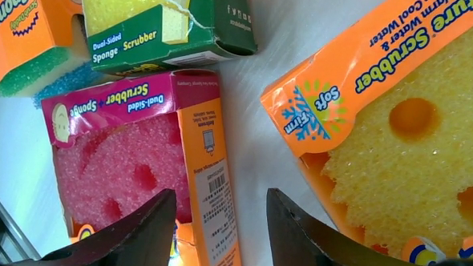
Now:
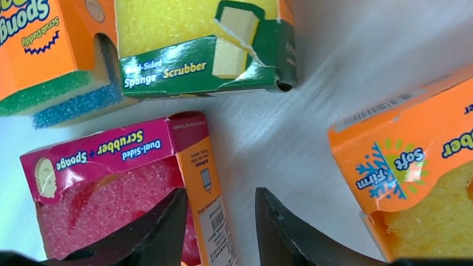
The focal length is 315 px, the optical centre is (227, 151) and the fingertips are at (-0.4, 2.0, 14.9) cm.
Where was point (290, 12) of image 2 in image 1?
out of view
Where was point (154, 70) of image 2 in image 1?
[115, 44]
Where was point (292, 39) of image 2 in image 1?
[242, 4]
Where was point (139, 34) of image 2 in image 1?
[102, 12]
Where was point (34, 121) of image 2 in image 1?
[35, 101]
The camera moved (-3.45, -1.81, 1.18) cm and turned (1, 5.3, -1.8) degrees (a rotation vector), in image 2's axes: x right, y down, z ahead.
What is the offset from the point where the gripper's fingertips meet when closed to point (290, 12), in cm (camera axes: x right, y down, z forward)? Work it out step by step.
In image 1: out of view, so can't triangulate
Depth ≈ 13.0 cm
Right of the camera = (x - centre x) · depth / focal length = (290 - 227) · 13.0 / 315 = 2.6 cm
Down from the camera = (y - centre y) · depth / focal length = (12 - 151) · 13.0 / 315 = -5.7 cm
From the fingertips = (right, down, depth) - fingertips = (2.6, -5.7, 13.0) - (-0.4, 2.0, 14.9) = (3.0, -7.7, -1.9) cm
Between the fingers? no
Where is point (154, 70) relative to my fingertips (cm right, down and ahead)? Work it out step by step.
In image 1: (115, 44)
Lens distortion: small
Without the rotation = (115, 44) rotated by (-1, -5.3, 1.8) degrees = (85, 42)
Disparity in x = 85 - 154 = -69 px
Pixels from centre = 85 - 227 = -142 px
Depth = (focal length · move right - pixels from centre · move ahead) / disparity = (315 · (-3.45) - (-142) · 1.18) / (-69) = (-1086.75 - (-167.56)) / (-69) = -919.19 / (-69) = 13.3 cm
Right of the camera = (x - centre x) · depth / focal length = (154 - 227) · 13.3 / 315 = -3.1 cm
Down from the camera = (y - centre y) · depth / focal length = (70 - 151) · 13.3 / 315 = -3.4 cm
From the fingertips = (right, down, depth) - fingertips = (-3.1, -3.4, 13.3) - (-0.4, 2.0, 14.9) = (-2.7, -5.4, -1.6) cm
Between the fingers? no
